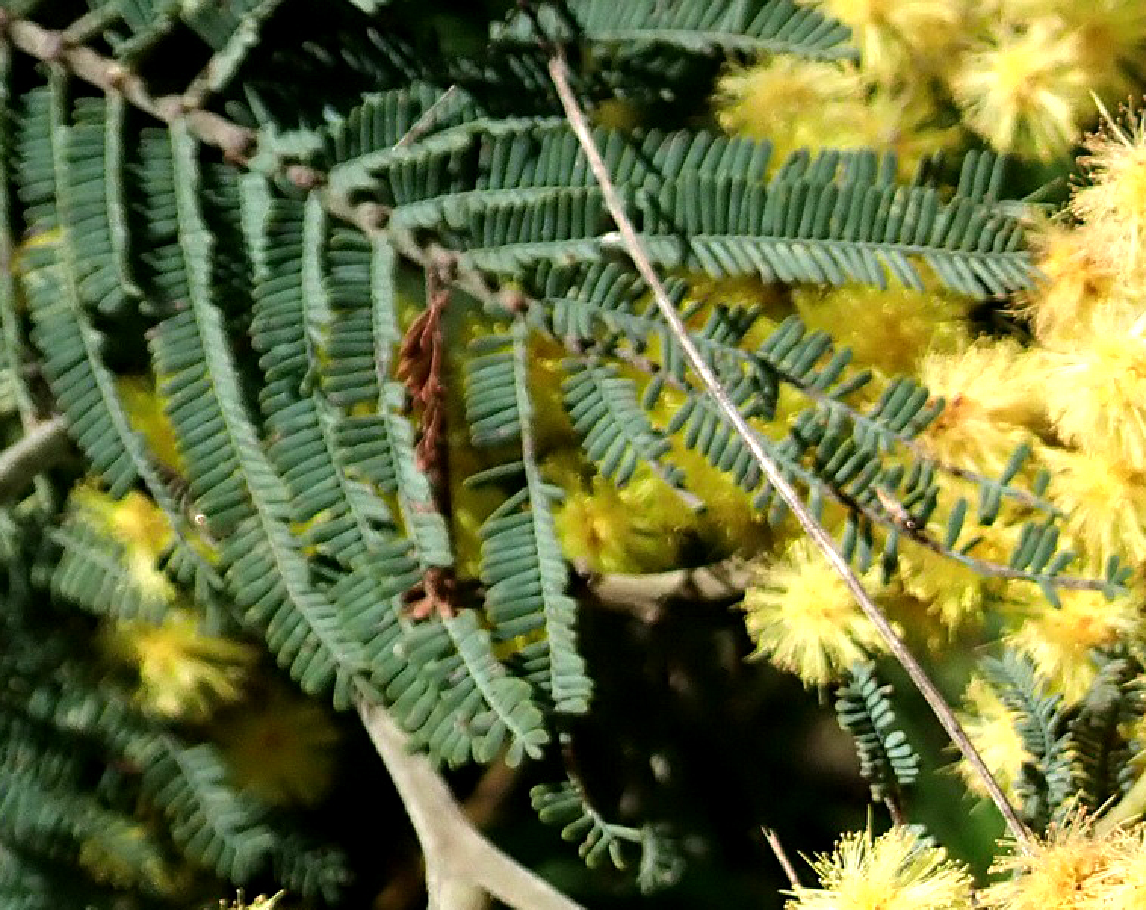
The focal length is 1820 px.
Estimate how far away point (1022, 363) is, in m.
0.102
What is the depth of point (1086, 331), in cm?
10.0
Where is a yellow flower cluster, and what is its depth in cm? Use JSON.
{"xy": [808, 617], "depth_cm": 10.7}
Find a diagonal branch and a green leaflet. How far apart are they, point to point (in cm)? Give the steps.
Diagonal branch: pixel (767, 461), depth ~ 9.5 cm
Green leaflet: pixel (244, 470), depth ~ 10.2 cm
Offset in the image plane ~ 2.9 cm
Depth offset = 10.2 - 9.5 = 0.7 cm
Total distance = sqrt(offset in the image plane**2 + depth offset**2) = sqrt(2.9**2 + 0.7**2) = 3.0 cm
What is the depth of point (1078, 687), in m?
0.109
